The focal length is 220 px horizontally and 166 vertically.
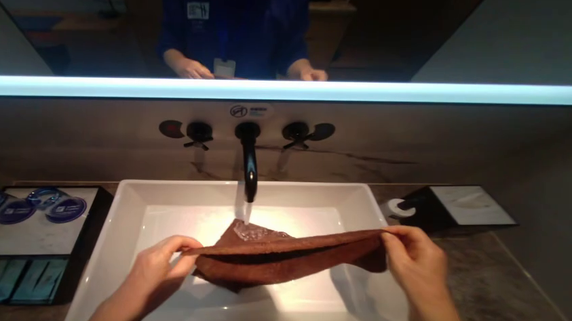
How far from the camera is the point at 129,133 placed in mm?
602

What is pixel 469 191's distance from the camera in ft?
2.24

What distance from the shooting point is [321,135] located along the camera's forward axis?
53.0 cm

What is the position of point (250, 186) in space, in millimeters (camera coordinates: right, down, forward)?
(-64, 64, 387)

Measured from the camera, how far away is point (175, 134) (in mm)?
444

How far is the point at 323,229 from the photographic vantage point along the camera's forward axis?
2.055ft

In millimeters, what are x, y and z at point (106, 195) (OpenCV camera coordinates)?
(-494, 122, 484)

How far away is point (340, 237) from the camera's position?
1.049ft

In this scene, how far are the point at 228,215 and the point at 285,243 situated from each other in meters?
0.33

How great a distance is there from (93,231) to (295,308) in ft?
1.81

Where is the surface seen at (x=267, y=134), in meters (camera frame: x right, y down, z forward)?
(-0.046, -0.075, 0.513)

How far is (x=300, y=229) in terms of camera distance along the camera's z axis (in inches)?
24.79

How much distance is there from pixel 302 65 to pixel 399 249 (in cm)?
75.7

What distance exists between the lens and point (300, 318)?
1.226ft

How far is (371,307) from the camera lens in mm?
450
